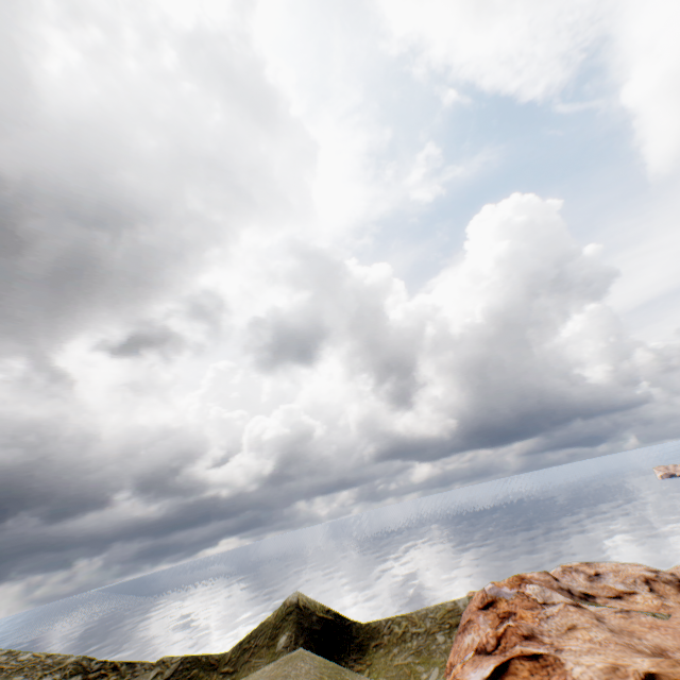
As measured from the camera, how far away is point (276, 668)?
373 inches

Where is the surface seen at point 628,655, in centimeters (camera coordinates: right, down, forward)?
(1262, 1378, 1488)

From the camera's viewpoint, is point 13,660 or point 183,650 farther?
point 183,650

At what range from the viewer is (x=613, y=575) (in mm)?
33469

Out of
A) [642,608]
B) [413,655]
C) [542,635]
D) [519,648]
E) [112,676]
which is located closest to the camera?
[519,648]

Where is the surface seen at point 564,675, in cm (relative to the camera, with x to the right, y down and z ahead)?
(891, 1329, 1348)

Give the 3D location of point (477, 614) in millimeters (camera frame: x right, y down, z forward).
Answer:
(9137, 18239, 22578)

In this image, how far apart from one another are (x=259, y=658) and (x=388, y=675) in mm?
8755

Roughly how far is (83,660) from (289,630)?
15971 mm

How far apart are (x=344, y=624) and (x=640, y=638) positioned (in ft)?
59.6

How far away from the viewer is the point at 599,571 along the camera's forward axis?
113 ft

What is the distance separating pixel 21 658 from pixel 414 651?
28871mm

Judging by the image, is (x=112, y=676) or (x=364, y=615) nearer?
(x=112, y=676)

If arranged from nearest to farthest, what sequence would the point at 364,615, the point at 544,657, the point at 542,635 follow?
the point at 544,657, the point at 542,635, the point at 364,615

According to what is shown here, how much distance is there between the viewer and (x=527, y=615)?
65.2ft

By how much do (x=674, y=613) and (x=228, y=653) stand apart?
33600 millimetres

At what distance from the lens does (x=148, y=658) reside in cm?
7788

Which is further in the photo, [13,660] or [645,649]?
[13,660]

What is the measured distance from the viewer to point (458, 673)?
1631cm

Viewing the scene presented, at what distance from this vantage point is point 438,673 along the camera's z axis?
20.6 m

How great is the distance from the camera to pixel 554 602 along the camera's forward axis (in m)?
20.5

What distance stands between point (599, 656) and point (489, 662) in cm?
455

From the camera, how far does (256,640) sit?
25000 millimetres
